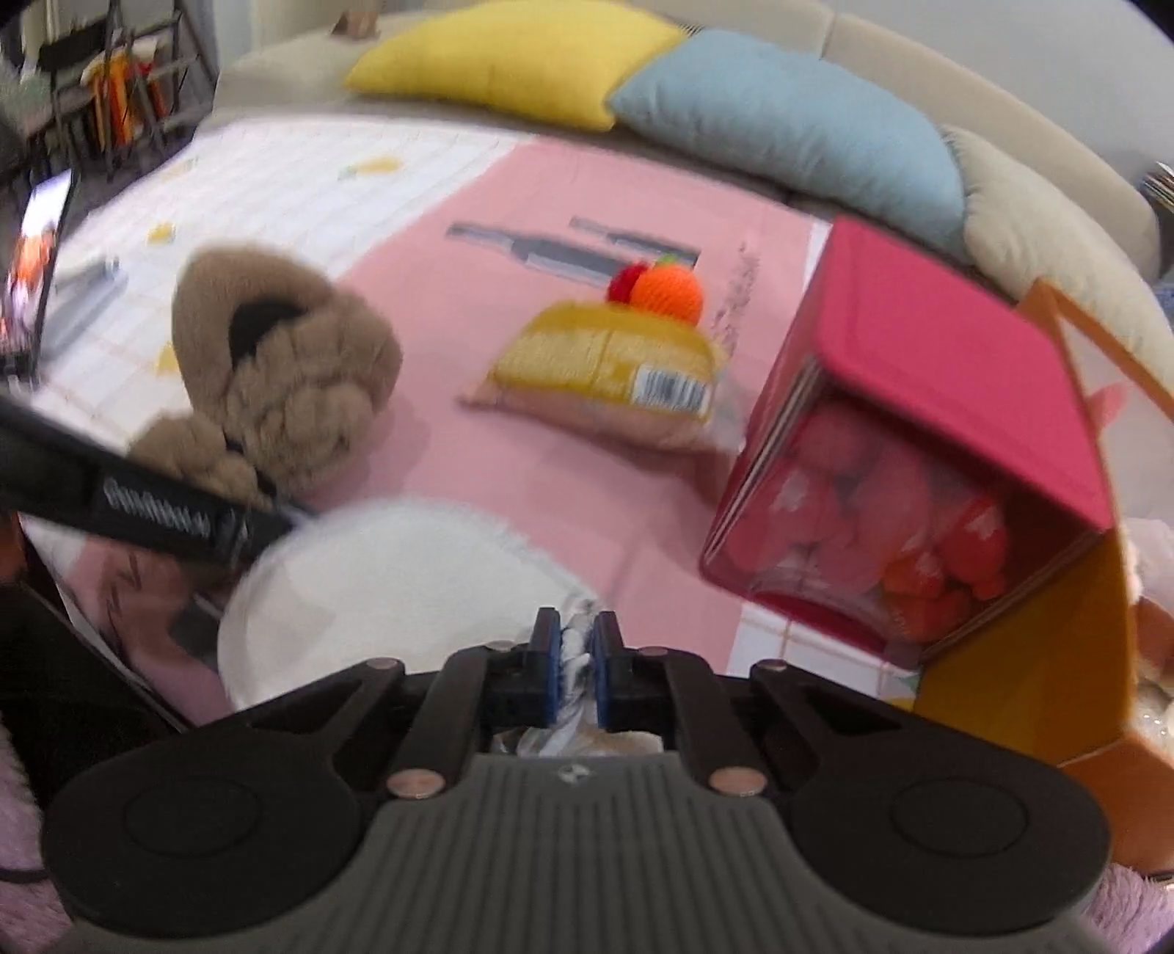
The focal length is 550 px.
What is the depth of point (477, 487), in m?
0.240
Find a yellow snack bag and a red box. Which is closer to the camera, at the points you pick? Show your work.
Yellow snack bag: pixel (633, 376), depth ≈ 23.0 cm
Red box: pixel (919, 472), depth ≈ 14.7 cm
Comparison: 14.7 < 23.0
Answer: red box
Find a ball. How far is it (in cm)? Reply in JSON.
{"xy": [666, 289], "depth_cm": 28.9}
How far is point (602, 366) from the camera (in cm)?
23.5
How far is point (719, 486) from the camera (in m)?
0.255
